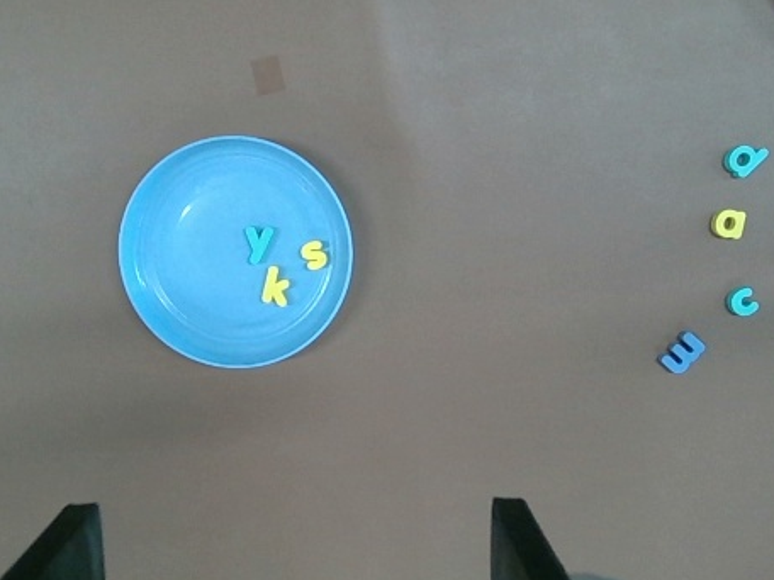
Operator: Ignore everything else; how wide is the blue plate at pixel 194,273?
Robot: 0.20 metres
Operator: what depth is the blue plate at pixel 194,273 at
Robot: 0.58 metres
